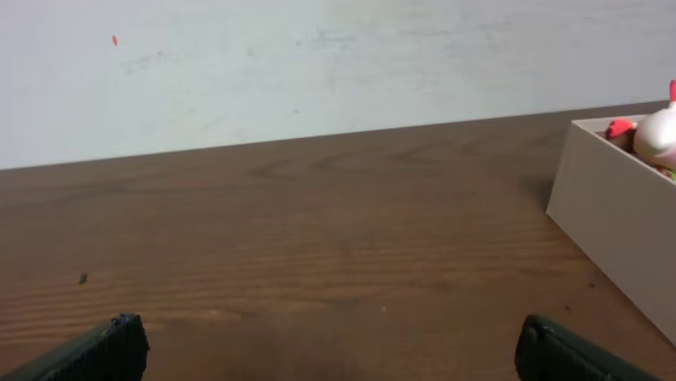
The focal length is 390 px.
Q: Which is the more distant of the surface at (302, 340) and the surface at (214, 144)?
A: surface at (214, 144)
Q: the surface at (249, 73) further from lens than the surface at (290, 244)
Reply YES or NO.
A: YES.
Q: Estimate how far from the lens the surface at (461, 259) is. Answer in cm. Digits only.
A: 36.3
